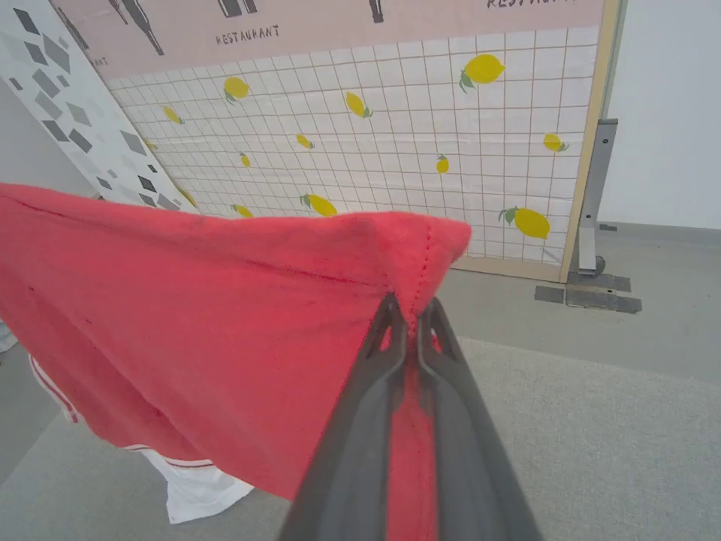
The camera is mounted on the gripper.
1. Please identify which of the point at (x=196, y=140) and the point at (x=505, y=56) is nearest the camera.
point at (x=505, y=56)
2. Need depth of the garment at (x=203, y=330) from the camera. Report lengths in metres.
0.163
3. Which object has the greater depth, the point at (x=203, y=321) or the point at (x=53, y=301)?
point at (x=53, y=301)
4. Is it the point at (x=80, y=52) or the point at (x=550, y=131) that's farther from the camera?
point at (x=80, y=52)
